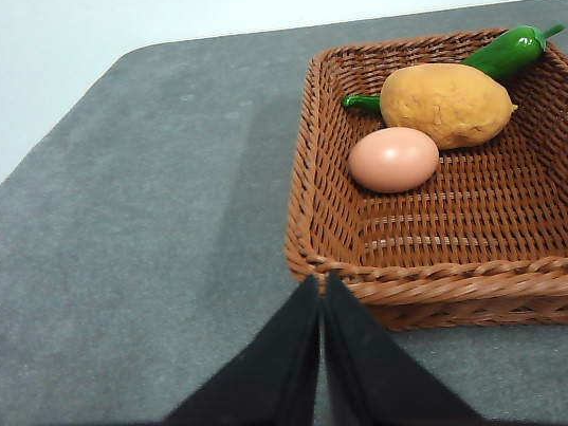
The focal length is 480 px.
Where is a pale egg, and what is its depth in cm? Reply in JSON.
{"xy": [394, 159], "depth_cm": 30.6}
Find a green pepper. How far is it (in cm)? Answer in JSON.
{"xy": [509, 50], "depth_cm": 36.7}
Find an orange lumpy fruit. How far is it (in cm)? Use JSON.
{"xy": [446, 105], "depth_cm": 32.6}
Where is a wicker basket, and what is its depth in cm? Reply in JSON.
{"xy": [453, 283], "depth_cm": 19.2}
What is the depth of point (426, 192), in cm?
32.3
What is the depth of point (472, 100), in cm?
32.5
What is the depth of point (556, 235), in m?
0.280
